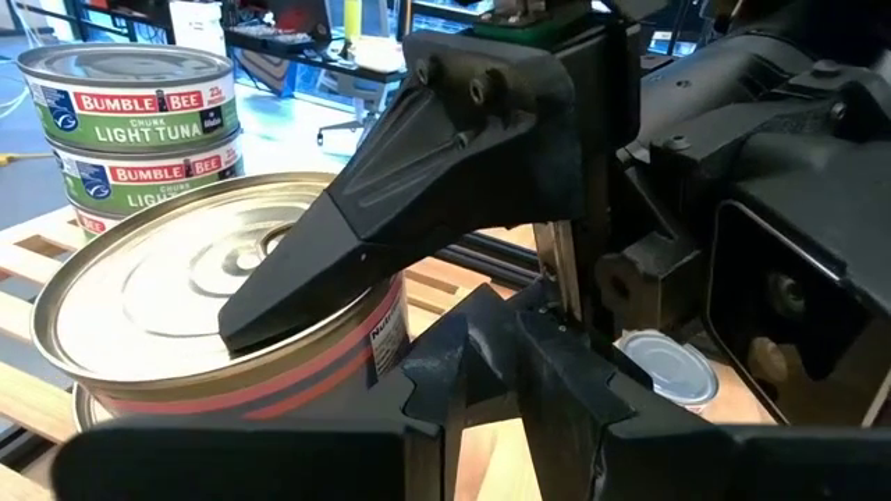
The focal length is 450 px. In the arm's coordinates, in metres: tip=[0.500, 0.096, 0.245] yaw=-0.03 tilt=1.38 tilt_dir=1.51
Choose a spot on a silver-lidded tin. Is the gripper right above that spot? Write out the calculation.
Silver-lidded tin: at (678, 369)
Where the gripper would land: (491, 333)
Offset right in the image ≈ 0.213 m
Offset up in the image ≈ 0.193 m (measured parallel to the ground, though from here the point appears below the landing spot)
Image right, in the arm's axes = (cos(yaw), sin(yaw)) = (cos(-0.03), sin(-0.03)) = (1.000, -0.030)
Image up, in the arm's axes = (-sin(yaw), cos(yaw)) = (0.030, 1.000)
Move = offset right × image right + offset up × image up = 0.213 × (1.000, -0.030) + 0.193 × (0.030, 1.000) = (0.219, 0.187) m
New position = tip + move = (0.500, 0.096) + (0.219, 0.187) = (0.719, 0.283) m
Distance to move = √(0.219² + 0.187²) = 0.288 m
Lined up (within 0.02 m)? 0.288 ≥ 0.02, so no
